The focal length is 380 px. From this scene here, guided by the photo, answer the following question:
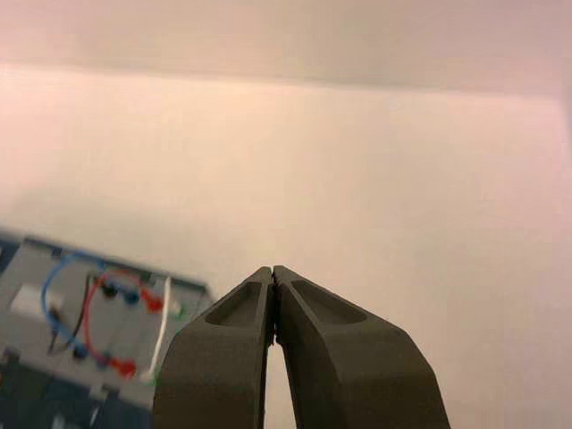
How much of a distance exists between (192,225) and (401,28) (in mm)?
369

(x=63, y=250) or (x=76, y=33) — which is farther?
(x=76, y=33)

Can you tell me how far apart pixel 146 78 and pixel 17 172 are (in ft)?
0.807

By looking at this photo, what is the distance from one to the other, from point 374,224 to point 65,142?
17.99 inches

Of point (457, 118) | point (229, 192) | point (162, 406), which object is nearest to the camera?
point (162, 406)

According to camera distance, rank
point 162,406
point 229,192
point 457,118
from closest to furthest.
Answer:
1. point 162,406
2. point 229,192
3. point 457,118

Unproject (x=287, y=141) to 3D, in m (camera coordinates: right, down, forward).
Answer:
(0.000, -0.102, 0.535)

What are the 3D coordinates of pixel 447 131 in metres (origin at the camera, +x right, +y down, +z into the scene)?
(0.217, -0.113, 0.541)

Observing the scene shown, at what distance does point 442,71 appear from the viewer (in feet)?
1.812

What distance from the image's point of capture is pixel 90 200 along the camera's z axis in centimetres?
48.6

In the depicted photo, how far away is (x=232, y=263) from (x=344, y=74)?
0.329 meters

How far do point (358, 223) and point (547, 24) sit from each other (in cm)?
32.6

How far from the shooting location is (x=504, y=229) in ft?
1.529

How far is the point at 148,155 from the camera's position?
52.4cm

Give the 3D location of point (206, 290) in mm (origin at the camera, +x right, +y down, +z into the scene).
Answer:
(-74, 71, 344)

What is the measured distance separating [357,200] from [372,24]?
0.230 meters

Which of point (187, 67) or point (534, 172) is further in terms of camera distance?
point (187, 67)

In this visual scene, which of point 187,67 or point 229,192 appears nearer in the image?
point 229,192

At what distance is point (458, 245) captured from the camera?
1.497 feet

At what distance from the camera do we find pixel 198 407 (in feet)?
0.221

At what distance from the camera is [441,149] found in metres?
0.525

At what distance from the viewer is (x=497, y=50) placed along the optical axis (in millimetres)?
517

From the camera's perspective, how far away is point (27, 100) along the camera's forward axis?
1.910 ft
